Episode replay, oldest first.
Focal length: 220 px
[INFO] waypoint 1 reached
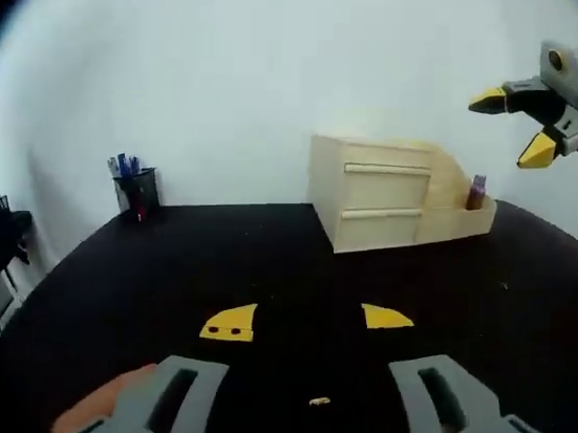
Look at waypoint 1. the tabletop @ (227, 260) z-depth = 27.6 cm
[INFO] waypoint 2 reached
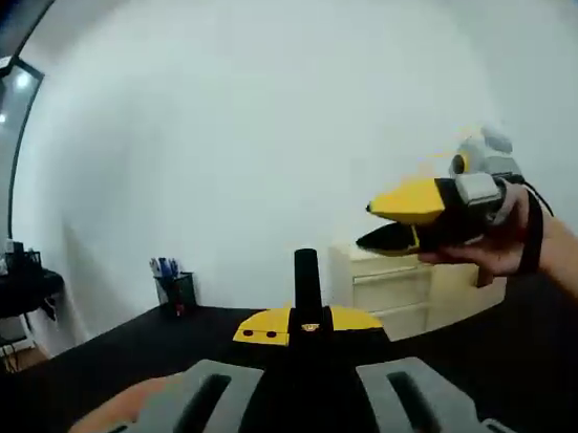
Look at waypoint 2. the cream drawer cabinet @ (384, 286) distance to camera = 29.1 cm
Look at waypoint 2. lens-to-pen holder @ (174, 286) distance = 43.5 cm
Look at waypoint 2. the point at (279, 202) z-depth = 51.6 cm
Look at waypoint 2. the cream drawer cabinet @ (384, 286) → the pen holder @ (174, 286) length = 42.4 cm
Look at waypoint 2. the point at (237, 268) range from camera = 51.6 cm
